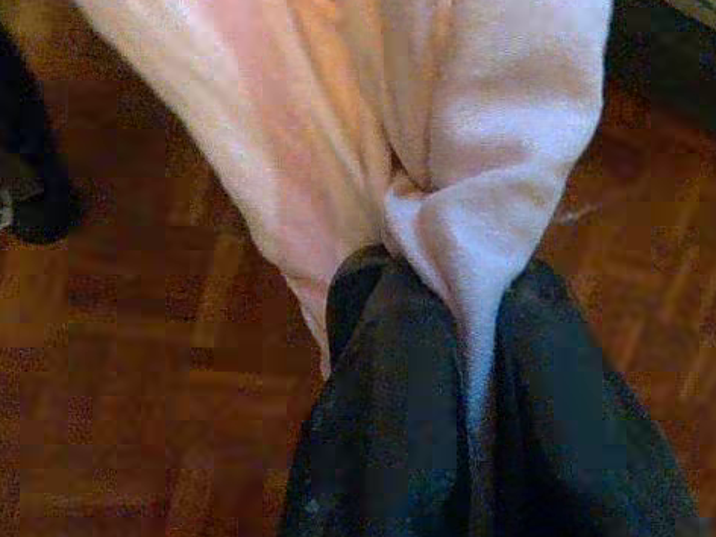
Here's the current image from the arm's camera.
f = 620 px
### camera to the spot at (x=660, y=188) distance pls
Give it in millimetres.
814 mm

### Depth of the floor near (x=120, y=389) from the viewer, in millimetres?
674 mm

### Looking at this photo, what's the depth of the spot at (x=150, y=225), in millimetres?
628 mm

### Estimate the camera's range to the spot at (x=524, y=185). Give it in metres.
0.076 m

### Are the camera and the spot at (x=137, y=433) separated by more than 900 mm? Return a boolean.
false

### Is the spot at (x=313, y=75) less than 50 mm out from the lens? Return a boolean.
false

